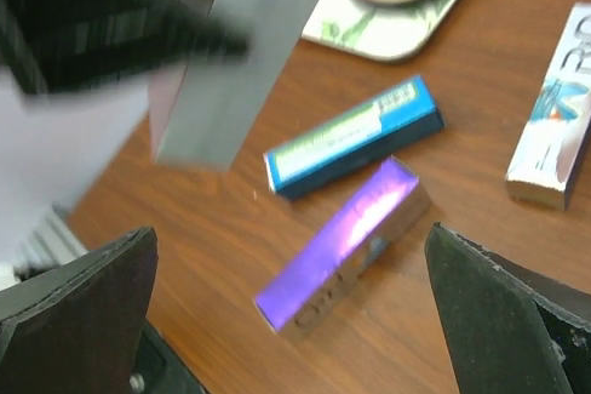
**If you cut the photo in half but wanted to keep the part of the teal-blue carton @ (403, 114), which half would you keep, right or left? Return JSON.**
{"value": "right"}

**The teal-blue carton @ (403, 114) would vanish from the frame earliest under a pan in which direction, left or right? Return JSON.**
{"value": "left"}

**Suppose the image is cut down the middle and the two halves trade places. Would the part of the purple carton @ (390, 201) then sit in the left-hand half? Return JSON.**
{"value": "yes"}

